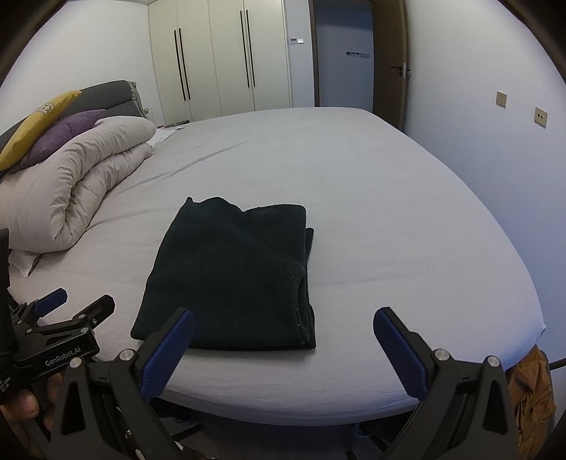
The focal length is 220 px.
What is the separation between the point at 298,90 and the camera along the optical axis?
7.434 ft

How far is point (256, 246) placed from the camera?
0.283 metres

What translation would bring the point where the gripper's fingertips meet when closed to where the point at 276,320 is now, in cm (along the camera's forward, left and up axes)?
(8.1, 0.8, -4.1)

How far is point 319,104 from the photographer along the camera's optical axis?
2.717m

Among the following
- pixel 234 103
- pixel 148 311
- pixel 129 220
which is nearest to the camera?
pixel 148 311

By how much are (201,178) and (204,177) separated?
0.011 metres

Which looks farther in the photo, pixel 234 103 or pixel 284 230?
pixel 234 103

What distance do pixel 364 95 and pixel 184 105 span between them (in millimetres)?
2604

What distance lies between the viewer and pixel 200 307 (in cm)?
23.4

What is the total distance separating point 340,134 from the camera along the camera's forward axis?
0.825 m

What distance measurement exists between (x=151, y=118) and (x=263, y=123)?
1.695m

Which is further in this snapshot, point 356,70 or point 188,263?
point 356,70

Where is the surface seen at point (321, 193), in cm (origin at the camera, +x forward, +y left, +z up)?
(47.7, -8.8, 11.4)

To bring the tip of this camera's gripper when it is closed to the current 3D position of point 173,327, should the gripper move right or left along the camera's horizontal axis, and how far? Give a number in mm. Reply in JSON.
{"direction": "left", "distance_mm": 52}

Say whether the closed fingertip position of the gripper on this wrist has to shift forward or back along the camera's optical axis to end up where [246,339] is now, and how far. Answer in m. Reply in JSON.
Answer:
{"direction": "forward", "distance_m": 0.076}

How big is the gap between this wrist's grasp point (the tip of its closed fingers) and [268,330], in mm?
93

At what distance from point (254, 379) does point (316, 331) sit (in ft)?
0.311

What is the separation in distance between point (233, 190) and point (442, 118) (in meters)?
2.079

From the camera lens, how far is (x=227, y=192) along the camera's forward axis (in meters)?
0.516

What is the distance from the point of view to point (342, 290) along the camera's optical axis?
0.286 m

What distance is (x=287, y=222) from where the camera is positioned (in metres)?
0.319

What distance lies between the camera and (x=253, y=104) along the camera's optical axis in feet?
7.132

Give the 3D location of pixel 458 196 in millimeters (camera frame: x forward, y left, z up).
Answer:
(450, -491, 130)

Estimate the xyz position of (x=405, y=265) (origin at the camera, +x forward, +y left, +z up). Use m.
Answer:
(0.306, -0.197, -0.035)

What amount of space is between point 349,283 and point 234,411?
0.745 ft

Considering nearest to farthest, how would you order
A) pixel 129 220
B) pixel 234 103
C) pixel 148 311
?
pixel 148 311 → pixel 129 220 → pixel 234 103

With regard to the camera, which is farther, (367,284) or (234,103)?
(234,103)
